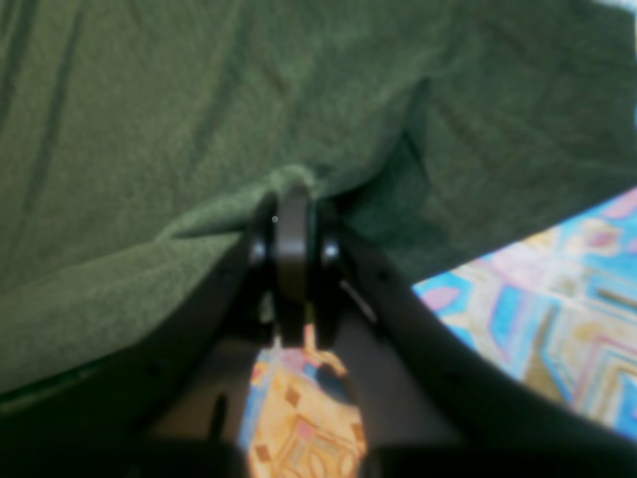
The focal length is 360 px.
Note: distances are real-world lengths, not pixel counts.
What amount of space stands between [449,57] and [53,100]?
10.52 inches

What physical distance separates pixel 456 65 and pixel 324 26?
2.61 inches

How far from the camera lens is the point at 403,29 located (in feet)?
0.528

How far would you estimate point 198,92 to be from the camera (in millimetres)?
202

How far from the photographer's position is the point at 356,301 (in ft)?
0.260

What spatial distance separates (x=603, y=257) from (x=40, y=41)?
0.370 m

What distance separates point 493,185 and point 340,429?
4.78 inches

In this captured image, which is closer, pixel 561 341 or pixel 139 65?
pixel 561 341

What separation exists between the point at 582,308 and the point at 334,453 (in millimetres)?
115

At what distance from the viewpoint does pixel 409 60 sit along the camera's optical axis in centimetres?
15.9

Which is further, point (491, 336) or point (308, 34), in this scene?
point (308, 34)

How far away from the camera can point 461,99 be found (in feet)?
0.496

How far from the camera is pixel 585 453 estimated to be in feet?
0.134

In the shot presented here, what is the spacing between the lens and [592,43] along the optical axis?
0.443ft

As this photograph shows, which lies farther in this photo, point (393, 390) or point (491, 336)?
point (491, 336)

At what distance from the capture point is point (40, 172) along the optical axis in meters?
0.255

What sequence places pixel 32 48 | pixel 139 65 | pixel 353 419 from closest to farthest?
pixel 353 419 < pixel 139 65 < pixel 32 48

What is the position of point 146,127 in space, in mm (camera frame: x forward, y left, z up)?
(216, 105, 68)

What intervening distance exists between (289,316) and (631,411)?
4.80 inches

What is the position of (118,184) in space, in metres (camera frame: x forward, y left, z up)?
(0.224, 0.127, 0.035)

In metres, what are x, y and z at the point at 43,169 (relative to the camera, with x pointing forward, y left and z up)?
(0.254, 0.200, 0.050)

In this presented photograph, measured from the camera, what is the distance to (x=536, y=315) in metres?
0.135

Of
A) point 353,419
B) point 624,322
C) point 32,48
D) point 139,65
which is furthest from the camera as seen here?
point 32,48
